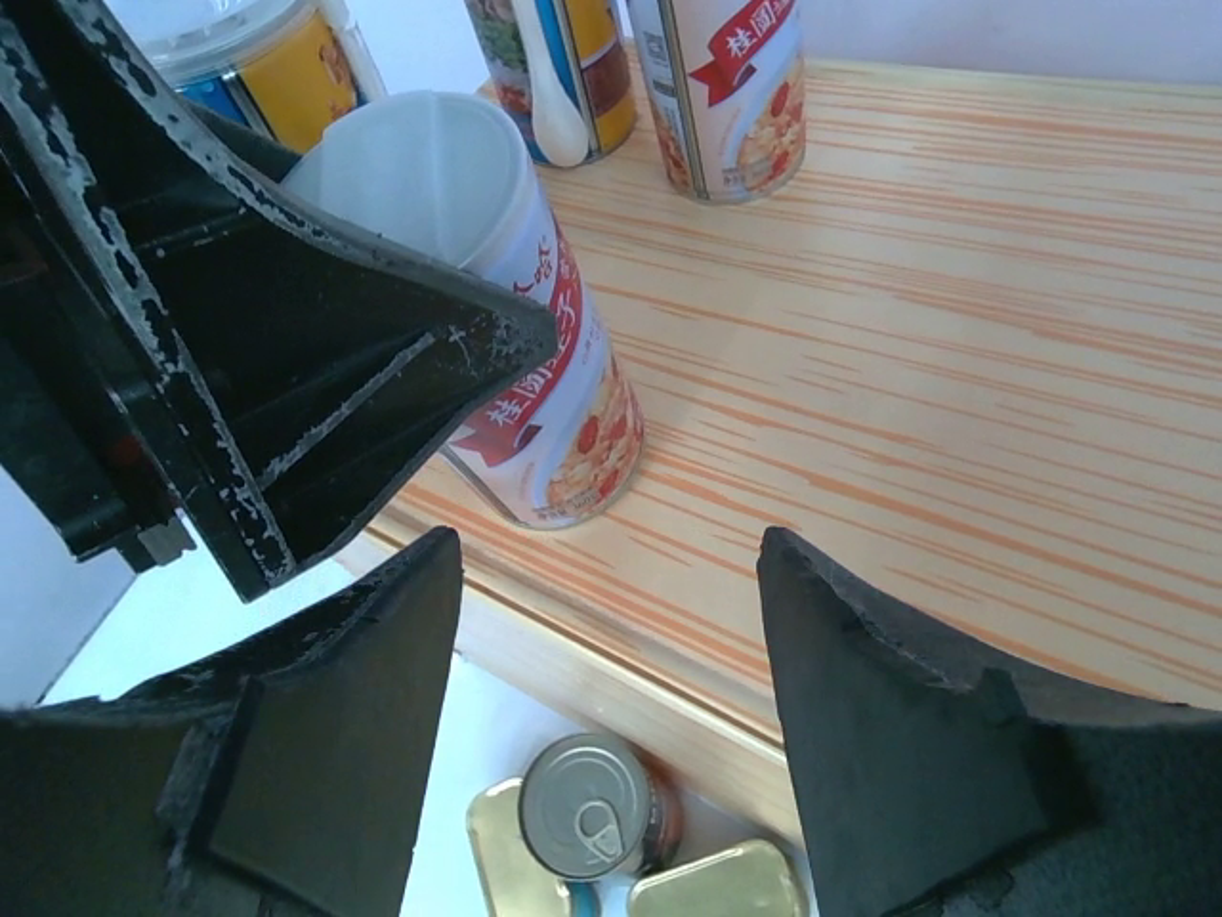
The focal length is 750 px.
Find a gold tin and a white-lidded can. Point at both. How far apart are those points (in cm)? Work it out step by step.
Gold tin: pixel (749, 879), depth ≈ 41.5 cm
White-lidded can: pixel (722, 71), depth ≈ 27.7 cm
Gap in the image plane ≈ 38.3 cm
Depth gap = 41.5 - 27.7 = 13.8 cm
Straight-line distance = √(gap in the image plane² + depth gap²) = √(38.3² + 13.8²) = 40.7 cm
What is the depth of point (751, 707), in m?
0.21
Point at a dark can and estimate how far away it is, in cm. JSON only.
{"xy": [600, 810], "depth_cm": 40.2}
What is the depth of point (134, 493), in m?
0.12
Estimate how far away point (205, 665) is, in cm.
8.3
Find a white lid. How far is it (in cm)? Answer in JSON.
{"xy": [193, 39], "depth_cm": 19.6}
